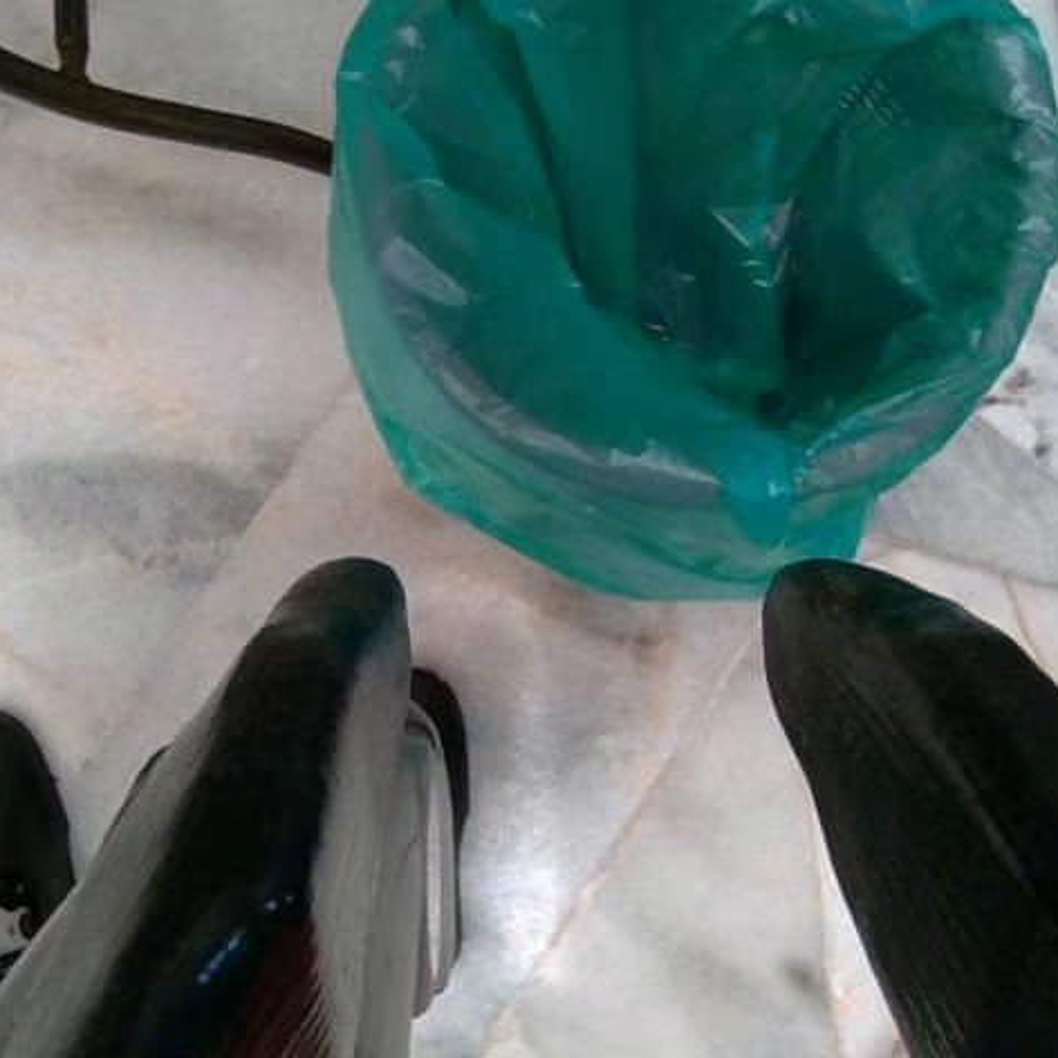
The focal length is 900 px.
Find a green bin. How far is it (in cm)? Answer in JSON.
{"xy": [707, 272], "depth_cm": 52.4}
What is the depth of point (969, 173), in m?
0.365
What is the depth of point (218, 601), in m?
0.621
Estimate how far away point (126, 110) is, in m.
0.524
